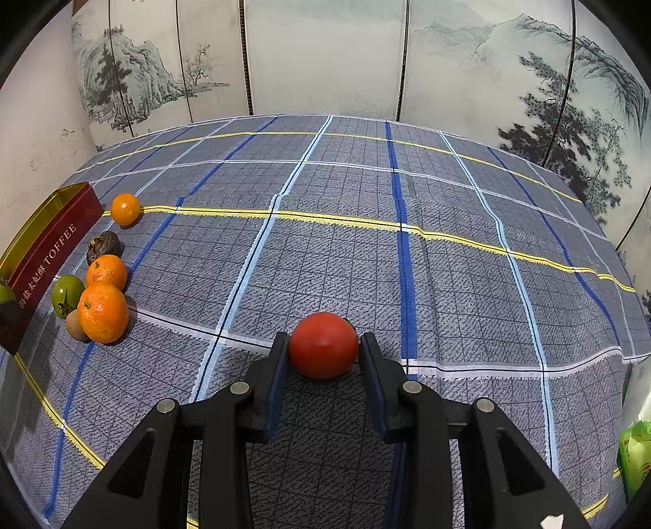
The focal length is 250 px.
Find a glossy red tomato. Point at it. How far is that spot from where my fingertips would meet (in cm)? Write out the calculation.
Where the fingertips would meet: pixel (325, 345), depth ~ 12.9 cm
Glossy red tomato: pixel (324, 340), depth ~ 10.2 cm
Forward = object depth - fingertip depth = 10.2 - 12.9 = -2.7 cm
Right of the fingertips ~ -0.1 cm
Down from the fingertips ~ -1.0 cm
Straight-line distance = sqrt(forward**2 + right**2 + down**2) = sqrt((-2.7)**2 + (-0.1)**2 + (-1.0)**2) = 2.9 cm
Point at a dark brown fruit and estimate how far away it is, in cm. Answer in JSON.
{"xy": [109, 243], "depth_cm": 15.7}
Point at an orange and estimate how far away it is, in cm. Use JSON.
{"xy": [116, 269], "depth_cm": 13.7}
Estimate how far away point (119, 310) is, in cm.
11.6
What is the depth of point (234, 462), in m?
0.046
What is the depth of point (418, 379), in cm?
11.4
